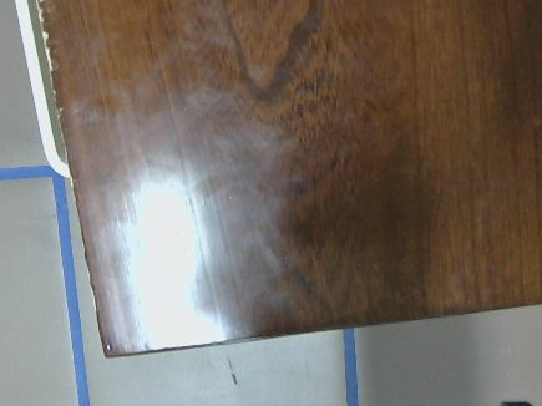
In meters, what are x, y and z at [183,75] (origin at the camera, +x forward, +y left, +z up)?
(0.273, 0.041, 0.060)

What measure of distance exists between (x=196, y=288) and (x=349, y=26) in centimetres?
14.4

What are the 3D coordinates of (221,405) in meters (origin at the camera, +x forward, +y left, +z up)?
(0.512, 0.044, -0.180)

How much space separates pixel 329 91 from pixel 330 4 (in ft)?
0.13

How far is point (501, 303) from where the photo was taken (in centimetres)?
27.5

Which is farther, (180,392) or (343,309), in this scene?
(180,392)

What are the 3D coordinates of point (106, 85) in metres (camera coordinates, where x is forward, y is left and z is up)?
(0.276, 0.078, 0.056)

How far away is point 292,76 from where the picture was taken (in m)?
0.27

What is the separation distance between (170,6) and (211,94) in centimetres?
4.4

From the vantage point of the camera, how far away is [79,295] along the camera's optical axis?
0.51 metres

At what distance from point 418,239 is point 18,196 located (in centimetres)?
37.0

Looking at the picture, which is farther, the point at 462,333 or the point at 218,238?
the point at 462,333

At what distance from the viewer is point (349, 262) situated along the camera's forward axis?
27.8cm

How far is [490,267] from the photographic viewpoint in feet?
0.90

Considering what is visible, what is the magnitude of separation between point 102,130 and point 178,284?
0.273ft

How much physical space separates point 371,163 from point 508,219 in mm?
69

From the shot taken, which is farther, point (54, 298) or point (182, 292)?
point (54, 298)

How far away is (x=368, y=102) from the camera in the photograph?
0.882ft

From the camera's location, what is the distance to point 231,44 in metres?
0.27

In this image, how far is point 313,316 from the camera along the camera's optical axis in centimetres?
28.2

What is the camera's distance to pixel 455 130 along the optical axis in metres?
0.27
